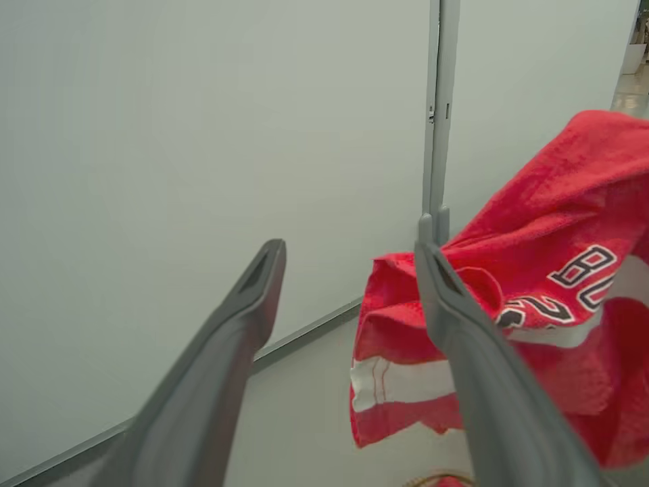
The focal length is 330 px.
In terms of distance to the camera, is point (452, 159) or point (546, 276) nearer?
point (546, 276)

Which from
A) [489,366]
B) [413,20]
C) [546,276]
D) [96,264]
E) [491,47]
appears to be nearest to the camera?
[489,366]

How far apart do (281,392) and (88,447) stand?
36.2 cm

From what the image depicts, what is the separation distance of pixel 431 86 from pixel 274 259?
28.52 inches

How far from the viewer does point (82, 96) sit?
392 mm

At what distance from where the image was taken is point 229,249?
585mm

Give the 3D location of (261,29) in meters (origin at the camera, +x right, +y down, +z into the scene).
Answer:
(-0.091, -0.310, 0.464)

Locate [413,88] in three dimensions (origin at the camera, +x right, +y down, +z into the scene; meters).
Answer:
(0.184, -0.322, 0.659)

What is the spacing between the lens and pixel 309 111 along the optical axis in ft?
1.838

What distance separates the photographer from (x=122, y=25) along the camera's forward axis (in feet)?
1.246

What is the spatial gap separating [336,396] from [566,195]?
654mm

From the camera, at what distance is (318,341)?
2.681ft

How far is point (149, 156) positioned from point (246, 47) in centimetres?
20.7

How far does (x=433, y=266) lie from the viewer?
0.092 meters

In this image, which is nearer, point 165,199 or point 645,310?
point 645,310

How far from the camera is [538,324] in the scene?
0.124 m

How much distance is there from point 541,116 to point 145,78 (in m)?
1.051

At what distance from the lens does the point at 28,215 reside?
41.5 centimetres

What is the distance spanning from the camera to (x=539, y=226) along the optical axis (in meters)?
0.135

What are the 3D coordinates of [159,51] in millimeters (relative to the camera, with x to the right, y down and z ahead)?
(-210, -245, 412)

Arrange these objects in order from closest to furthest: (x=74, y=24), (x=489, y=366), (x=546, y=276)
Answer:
(x=489, y=366)
(x=546, y=276)
(x=74, y=24)

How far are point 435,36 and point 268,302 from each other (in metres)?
0.743

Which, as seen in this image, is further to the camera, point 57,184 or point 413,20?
point 413,20
